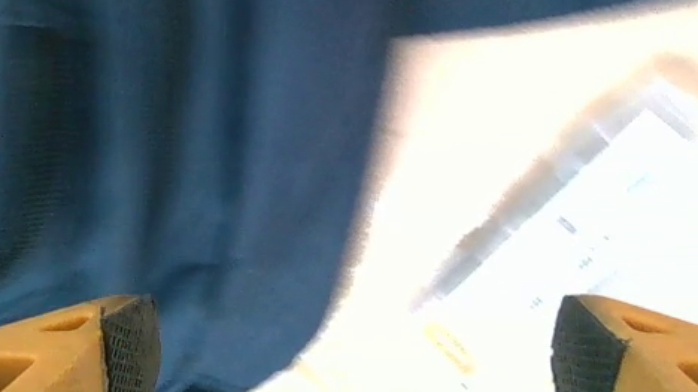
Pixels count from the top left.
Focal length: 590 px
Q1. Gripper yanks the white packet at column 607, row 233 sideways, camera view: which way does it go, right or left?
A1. Left.

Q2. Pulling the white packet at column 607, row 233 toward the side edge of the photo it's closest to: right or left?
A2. Right.

